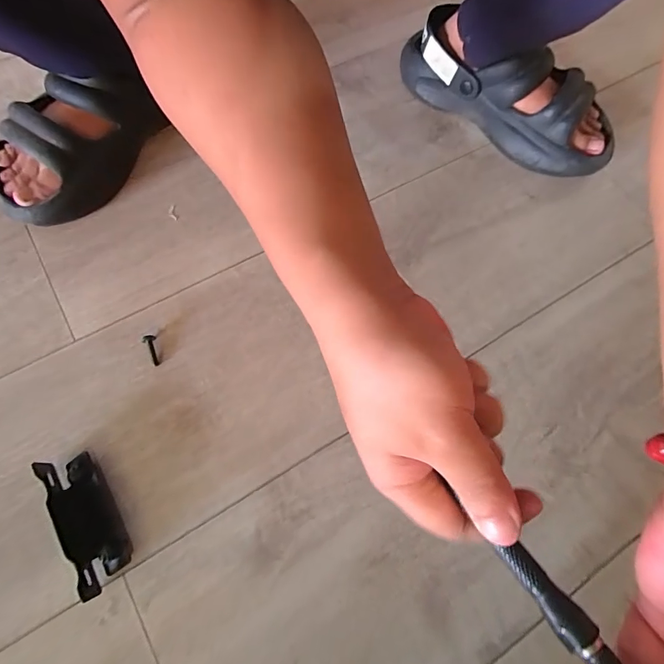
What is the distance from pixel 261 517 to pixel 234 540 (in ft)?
0.086

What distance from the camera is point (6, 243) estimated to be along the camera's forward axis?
402 millimetres

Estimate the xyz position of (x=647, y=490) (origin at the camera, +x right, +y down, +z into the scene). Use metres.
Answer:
(0.273, 0.138, 0.351)

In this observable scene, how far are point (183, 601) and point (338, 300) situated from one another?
28.0 centimetres

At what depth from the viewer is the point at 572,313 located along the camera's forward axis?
1.355 feet

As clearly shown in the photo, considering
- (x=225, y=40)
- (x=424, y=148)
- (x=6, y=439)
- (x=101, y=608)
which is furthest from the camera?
(x=424, y=148)

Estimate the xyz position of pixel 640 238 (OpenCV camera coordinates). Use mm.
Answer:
(341, -103, 448)

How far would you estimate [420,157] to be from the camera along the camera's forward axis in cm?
48.2

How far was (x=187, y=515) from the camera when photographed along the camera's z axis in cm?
32.8

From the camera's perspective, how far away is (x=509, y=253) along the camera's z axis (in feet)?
1.425

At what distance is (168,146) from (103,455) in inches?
13.11

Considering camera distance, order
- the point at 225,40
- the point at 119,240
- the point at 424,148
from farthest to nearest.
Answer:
the point at 424,148 → the point at 119,240 → the point at 225,40

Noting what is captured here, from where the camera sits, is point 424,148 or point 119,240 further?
point 424,148

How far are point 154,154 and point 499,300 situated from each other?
1.327 feet

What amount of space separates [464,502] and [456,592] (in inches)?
8.20

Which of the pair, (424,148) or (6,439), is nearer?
(6,439)

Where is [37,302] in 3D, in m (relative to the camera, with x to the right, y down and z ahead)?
(-0.280, -0.028, 0.386)

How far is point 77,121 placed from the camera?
1.258ft

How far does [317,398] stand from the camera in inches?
14.61

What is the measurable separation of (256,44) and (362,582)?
0.372m

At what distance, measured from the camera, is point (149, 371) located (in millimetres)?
370

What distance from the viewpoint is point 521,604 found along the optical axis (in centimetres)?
31.8
